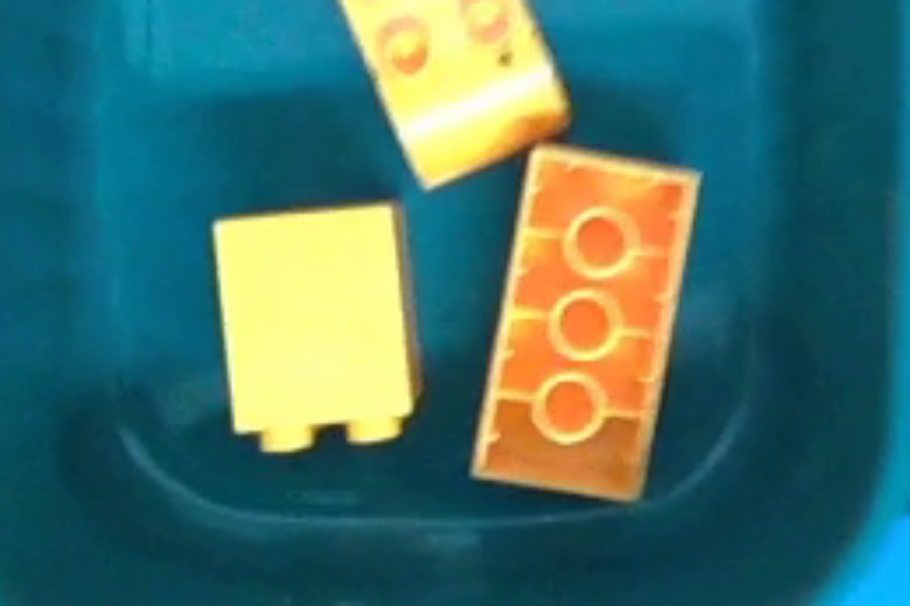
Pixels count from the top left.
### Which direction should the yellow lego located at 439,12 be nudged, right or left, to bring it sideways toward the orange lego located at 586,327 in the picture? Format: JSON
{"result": "right"}

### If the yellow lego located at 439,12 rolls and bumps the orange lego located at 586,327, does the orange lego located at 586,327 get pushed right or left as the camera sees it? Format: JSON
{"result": "right"}

